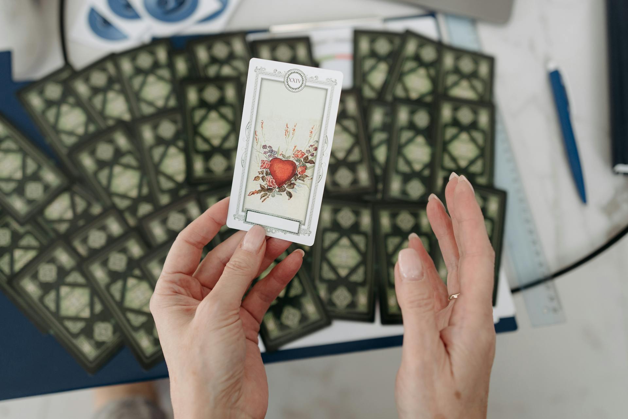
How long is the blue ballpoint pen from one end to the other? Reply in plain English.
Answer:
It measures roughly 134 mm.
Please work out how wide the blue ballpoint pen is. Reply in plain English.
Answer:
Approximately 10 mm.
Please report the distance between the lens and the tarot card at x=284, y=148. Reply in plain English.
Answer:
Approximately 347 mm.
